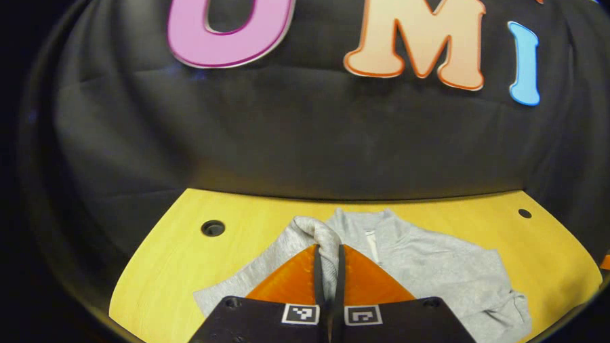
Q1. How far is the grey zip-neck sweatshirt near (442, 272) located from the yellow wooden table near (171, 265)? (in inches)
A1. Approximately 17.9 in.

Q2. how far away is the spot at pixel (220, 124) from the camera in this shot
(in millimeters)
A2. Approximately 394 mm.

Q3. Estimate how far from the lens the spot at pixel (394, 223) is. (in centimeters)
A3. Approximately 38.5 cm.

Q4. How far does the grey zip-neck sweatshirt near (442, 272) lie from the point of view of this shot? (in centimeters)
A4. Approximately 26.6 cm.

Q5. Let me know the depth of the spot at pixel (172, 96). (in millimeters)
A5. Approximately 350 mm.

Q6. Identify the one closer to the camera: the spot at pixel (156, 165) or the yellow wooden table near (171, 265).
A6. The yellow wooden table near (171, 265).

